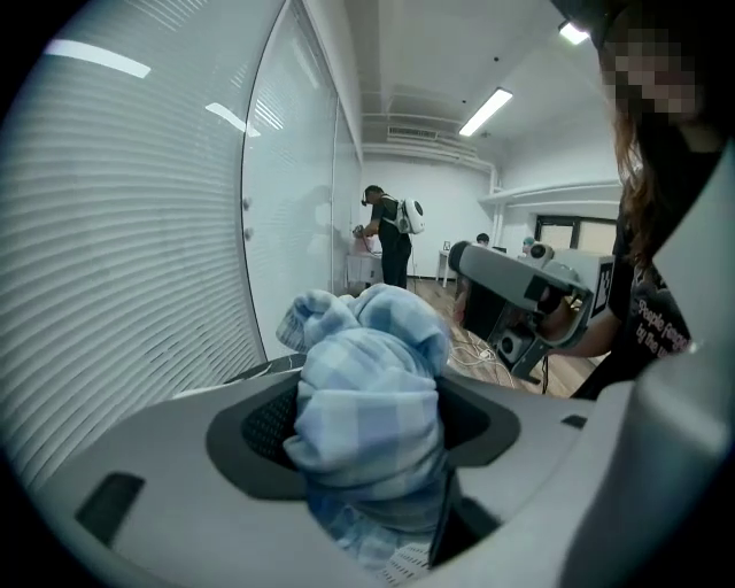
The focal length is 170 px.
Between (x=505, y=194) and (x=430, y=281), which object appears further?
(x=430, y=281)

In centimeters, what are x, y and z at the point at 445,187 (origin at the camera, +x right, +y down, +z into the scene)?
(163.3, -218.7, 314.7)

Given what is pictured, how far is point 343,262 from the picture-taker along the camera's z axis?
2047mm

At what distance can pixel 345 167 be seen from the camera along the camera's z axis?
1.701 metres

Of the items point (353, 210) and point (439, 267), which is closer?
point (353, 210)

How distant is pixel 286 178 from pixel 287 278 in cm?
47.5

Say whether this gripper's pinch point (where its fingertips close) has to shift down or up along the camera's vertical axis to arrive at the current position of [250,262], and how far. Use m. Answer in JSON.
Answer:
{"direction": "up", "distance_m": 0.155}

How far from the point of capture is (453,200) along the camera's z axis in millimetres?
3226

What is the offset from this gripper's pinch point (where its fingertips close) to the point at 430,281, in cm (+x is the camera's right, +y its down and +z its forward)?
(136.8, -26.6, 355.6)

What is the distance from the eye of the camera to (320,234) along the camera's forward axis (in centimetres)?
122.4

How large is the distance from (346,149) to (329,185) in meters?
0.832

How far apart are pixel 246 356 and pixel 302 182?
0.894 meters

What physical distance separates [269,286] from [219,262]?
0.861ft

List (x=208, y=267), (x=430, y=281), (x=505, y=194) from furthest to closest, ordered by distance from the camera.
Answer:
(x=430, y=281)
(x=505, y=194)
(x=208, y=267)

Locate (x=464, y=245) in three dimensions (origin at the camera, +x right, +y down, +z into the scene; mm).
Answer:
(69, -33, 112)

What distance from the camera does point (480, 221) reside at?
332.2cm

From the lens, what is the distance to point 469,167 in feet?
9.626

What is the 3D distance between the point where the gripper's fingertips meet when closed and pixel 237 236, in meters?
0.587

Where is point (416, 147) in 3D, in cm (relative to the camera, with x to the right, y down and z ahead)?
(89.9, -264.5, 257.5)

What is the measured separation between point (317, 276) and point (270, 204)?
661 mm

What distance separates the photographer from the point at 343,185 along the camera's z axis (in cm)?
176.1

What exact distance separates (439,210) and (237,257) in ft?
12.484

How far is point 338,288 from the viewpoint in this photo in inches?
73.81

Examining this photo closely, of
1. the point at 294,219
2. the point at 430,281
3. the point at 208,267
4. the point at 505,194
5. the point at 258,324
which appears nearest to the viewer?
the point at 208,267

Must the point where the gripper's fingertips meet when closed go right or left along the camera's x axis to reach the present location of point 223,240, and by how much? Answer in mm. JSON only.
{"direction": "left", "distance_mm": 421}

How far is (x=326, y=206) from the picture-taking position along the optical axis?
127.6 cm

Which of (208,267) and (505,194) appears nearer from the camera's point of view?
(208,267)
